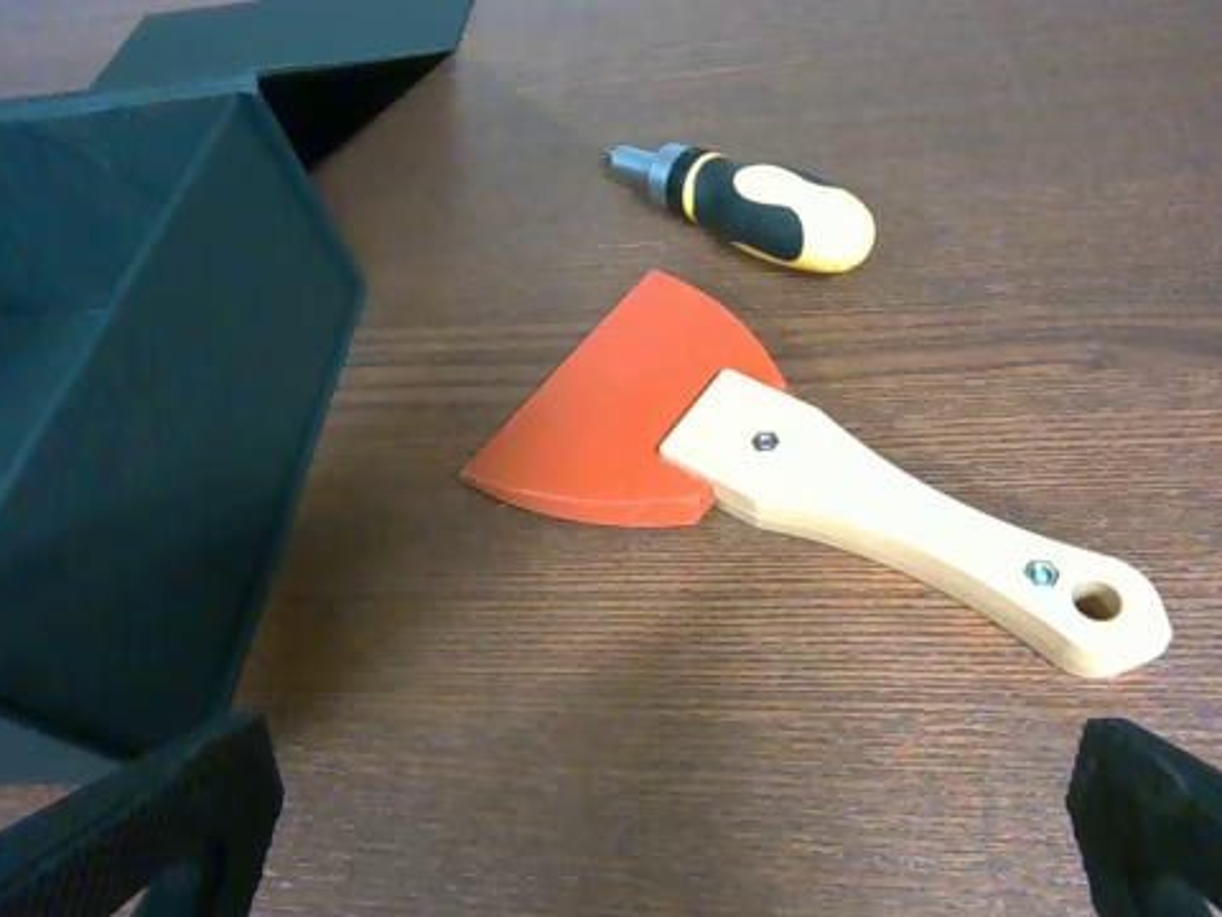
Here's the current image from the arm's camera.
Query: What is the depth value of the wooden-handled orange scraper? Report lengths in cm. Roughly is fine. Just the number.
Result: 24
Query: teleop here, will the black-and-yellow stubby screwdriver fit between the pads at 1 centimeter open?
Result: No.
